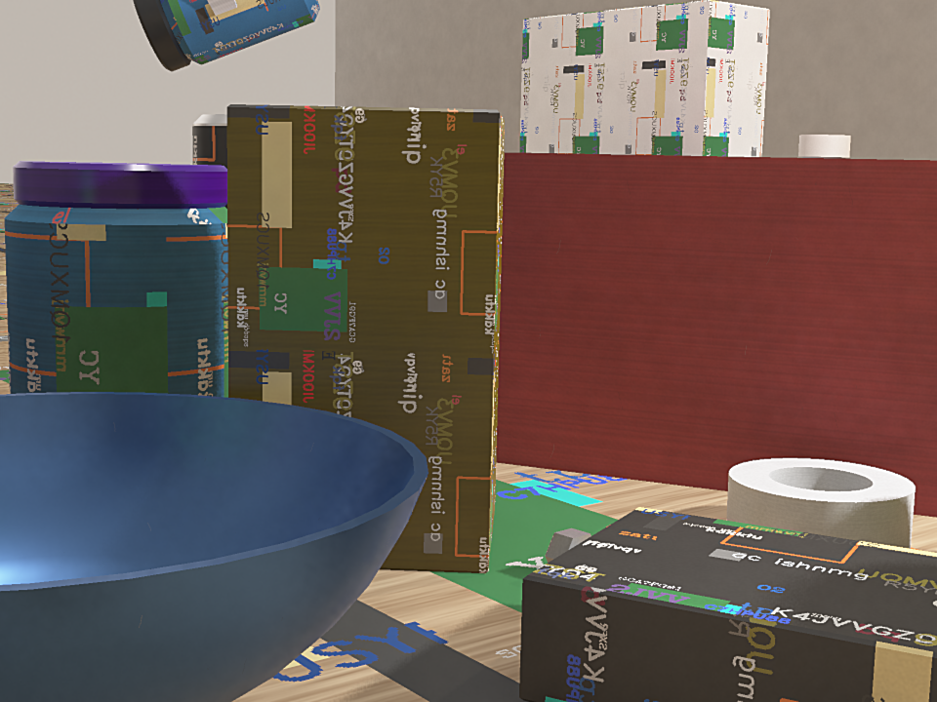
**What's the camera depth reading for the spot at (544, 147)? (Unit: centimetres)**
88.7

**For this image, determine the depth of the spot at (58, 267). (Unit: centimetres)**
43.0

**Distance from the jar @ (118, 278) to the box @ (377, 292)? (Unit: centimetres)**
11.8

